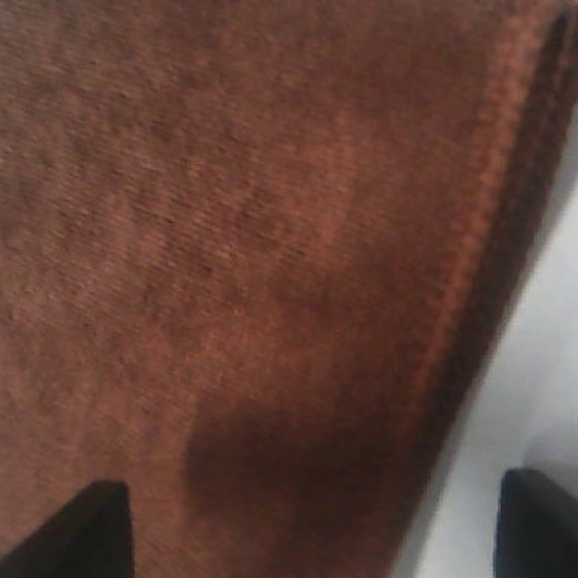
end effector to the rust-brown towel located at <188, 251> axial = 2.1cm
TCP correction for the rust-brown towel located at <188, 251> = 2.0cm to the left and 4.1cm up
